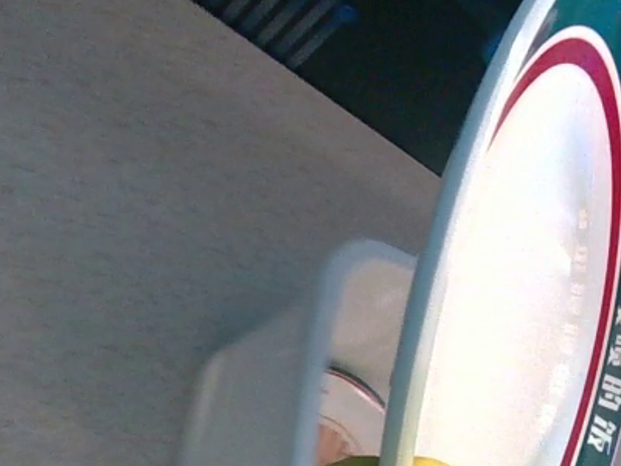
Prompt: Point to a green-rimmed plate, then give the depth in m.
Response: 534,303, 0.164 m

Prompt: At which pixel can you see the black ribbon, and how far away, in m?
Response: no black ribbon visible

